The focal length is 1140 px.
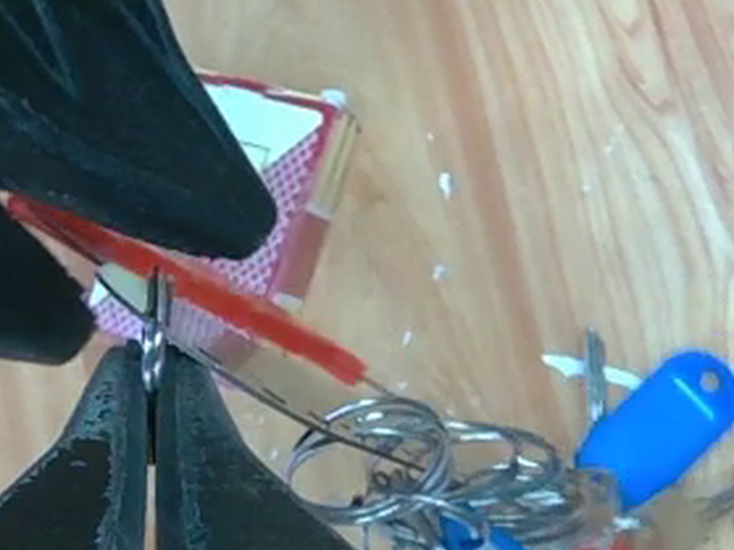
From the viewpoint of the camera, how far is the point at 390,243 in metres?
0.349

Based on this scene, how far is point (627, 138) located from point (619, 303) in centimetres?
4.6

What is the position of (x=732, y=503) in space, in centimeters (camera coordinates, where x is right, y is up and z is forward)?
(9.0, -5.7, 30.6)

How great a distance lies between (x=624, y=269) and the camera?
12.77 inches

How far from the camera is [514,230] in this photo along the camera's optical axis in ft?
1.104

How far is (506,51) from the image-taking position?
0.345 metres

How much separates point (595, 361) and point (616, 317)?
0.014 metres

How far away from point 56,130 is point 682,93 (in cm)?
23.5

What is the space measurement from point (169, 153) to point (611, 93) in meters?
0.213

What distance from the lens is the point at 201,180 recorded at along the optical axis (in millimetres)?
146

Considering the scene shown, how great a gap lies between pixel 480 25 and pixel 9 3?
0.776 feet

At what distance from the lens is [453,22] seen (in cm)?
35.2

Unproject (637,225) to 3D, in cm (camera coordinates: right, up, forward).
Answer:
(7.1, 1.4, 32.5)

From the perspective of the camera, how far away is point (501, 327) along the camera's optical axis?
334 millimetres

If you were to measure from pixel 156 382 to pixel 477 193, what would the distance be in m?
0.223

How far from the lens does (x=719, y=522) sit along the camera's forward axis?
12.09 inches

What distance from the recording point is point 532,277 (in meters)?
0.333

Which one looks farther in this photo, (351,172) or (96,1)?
(351,172)

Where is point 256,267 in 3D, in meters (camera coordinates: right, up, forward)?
(-0.034, 0.002, 0.338)
